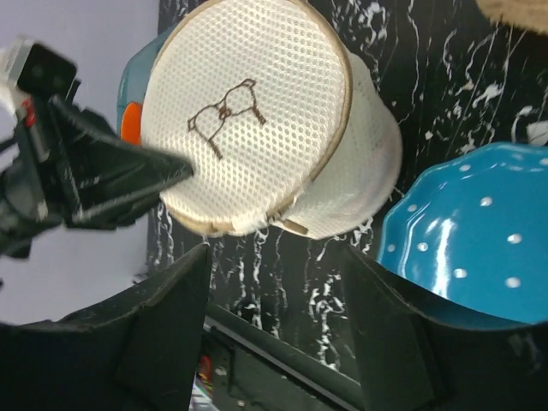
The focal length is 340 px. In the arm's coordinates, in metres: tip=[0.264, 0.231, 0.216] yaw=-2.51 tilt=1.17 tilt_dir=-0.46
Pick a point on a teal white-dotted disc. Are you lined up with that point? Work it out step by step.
Teal white-dotted disc: pixel (470, 231)
Where the gripper would land, going straight down: (443, 244)
Error right in the image ~ 0.021 m
Error up in the image ~ 0.010 m
Image right, in the arm's axes = (cos(yaw), sin(yaw)) = (cos(-2.51), sin(-2.51)) = (-0.807, -0.590)
Image up, in the arm's axes = (-sin(yaw), cos(yaw)) = (0.590, -0.807)
Move = error right * image right + error up * image up = 0.021 * (-0.807, -0.590) + 0.010 * (0.590, -0.807) = (-0.011, -0.020) m
Target = tip + move = (0.264, 0.231) + (-0.011, -0.020) = (0.253, 0.211) m
Length of the move = sqrt((-0.011)**2 + (-0.020)**2) = 0.023 m
Lined up (within 0.02 m)? 0.023 >= 0.02, so no
